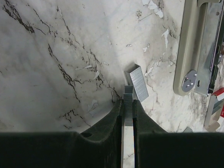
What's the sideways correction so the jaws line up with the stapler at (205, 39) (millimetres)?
Right by 74mm
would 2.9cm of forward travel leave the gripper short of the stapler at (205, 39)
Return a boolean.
True
